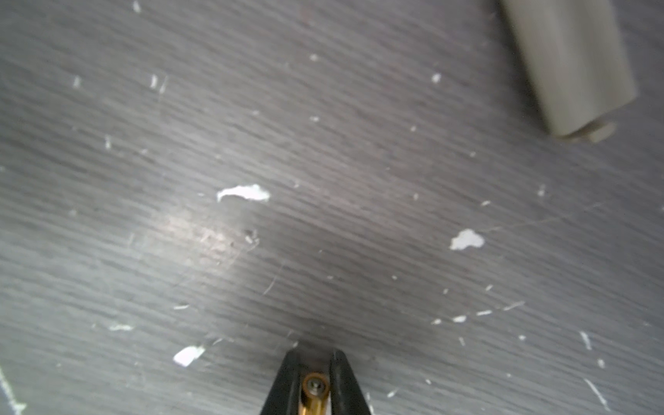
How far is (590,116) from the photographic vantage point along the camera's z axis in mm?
77

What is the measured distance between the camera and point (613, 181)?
0.301 feet

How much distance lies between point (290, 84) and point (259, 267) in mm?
55

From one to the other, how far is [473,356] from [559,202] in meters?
0.060

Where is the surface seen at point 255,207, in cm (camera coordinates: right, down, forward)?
(-2.5, 0.0, 8.2)

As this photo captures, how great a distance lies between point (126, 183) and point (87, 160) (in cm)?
1.2

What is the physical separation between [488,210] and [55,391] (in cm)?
16.7

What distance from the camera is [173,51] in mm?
70

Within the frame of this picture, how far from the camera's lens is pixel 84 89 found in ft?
0.230

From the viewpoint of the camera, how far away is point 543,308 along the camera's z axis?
100mm

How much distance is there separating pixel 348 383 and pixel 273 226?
1.97 inches

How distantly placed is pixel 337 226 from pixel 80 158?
0.263 ft

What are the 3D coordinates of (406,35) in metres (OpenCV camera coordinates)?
(0.021, -0.045, 0.076)

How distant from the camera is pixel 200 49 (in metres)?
0.071

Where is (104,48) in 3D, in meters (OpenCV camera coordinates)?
(-0.062, -0.041, 0.069)

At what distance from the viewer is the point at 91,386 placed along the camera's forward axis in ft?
0.293

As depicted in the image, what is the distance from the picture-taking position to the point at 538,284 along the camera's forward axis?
97 mm

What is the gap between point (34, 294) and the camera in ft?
0.264
